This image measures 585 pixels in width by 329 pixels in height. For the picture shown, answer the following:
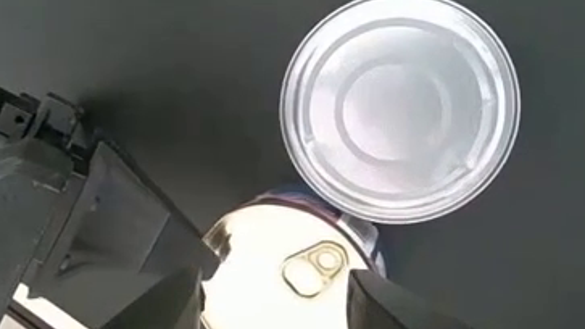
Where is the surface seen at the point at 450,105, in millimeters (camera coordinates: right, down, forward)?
(54, -20, 189)

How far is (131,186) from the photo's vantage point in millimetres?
194

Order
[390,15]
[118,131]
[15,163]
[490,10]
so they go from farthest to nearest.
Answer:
[118,131] → [490,10] → [390,15] → [15,163]

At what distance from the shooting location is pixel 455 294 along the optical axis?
243 mm

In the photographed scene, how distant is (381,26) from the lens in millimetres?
186

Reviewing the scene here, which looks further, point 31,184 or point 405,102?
point 405,102

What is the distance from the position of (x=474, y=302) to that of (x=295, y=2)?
0.155 metres

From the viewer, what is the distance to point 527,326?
236mm

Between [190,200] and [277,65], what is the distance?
0.087m

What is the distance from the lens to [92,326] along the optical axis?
0.328m

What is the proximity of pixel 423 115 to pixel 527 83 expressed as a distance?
0.049 m

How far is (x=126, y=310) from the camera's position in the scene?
0.077 metres

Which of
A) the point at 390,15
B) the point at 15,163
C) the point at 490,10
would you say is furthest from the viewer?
the point at 490,10

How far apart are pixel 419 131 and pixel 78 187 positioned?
120 mm

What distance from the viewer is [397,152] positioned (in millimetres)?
200

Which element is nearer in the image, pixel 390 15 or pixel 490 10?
pixel 390 15

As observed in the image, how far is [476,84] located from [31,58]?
9.37 inches

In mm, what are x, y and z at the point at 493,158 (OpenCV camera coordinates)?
(69, -2, 191)

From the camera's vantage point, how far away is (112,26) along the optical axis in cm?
26.6

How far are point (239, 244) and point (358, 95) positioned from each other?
8.1 centimetres

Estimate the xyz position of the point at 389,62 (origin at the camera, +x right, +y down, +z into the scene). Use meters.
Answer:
(0.033, -0.036, 0.191)

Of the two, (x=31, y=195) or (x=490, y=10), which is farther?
(x=490, y=10)

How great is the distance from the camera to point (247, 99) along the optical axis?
252mm
